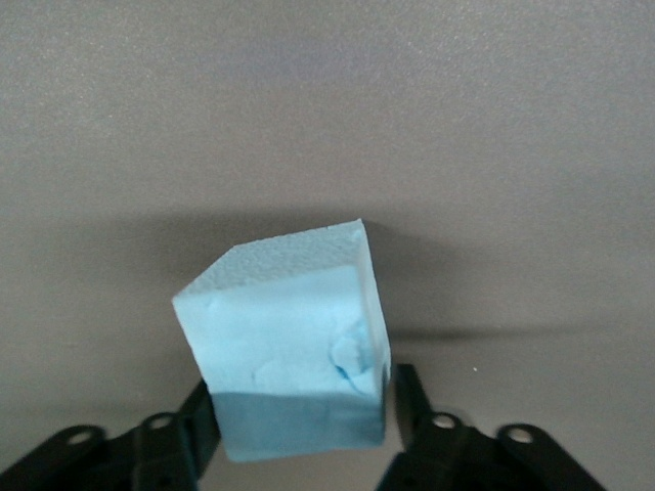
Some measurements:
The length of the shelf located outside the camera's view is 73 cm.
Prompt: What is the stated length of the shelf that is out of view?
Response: 73 cm

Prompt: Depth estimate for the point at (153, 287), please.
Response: ~19 cm

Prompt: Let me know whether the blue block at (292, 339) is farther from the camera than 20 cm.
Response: no

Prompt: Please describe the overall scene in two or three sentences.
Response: A pale blue block with a slightly dented, textured surface is positioned between two black gripper fingers that enter from the bottom of the view. The background is a plain grey surface with soft, dark shadows around the block. No other distinct objects are apparent.

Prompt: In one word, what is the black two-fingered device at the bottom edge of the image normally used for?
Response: Gripping

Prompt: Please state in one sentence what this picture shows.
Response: The picture shows a light blue, foam-like block between the two black fingers of a gripper, against a plain grey surface.

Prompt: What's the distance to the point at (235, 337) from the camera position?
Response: ~11 cm

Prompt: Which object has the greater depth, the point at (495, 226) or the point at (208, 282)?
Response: the point at (495, 226)

